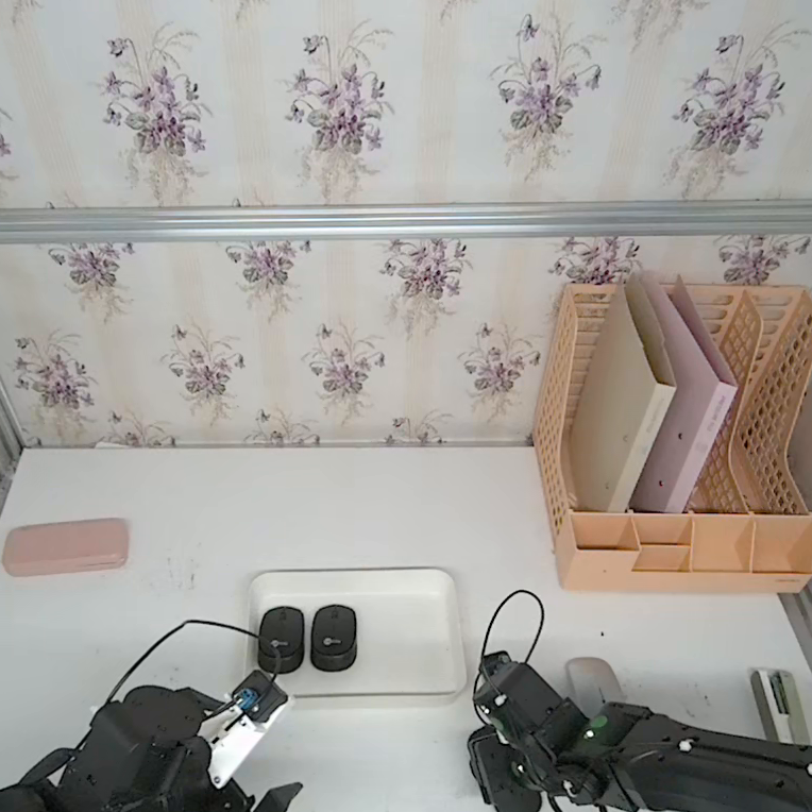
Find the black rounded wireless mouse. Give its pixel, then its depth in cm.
(333, 636), 97.0 cm
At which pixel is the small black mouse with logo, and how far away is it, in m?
(283, 637), 0.979 m
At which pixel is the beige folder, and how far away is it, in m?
(623, 382), 1.025 m
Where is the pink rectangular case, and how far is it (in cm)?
(80, 545), 107.9 cm
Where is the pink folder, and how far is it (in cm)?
(706, 387), 89.4 cm
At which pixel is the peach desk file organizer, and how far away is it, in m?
(748, 524), 1.024 m
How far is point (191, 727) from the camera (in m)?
0.538
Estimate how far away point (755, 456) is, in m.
1.175
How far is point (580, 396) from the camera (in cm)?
118.5
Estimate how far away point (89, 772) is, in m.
0.517
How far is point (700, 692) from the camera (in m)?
0.960
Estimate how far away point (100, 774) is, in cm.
51.3
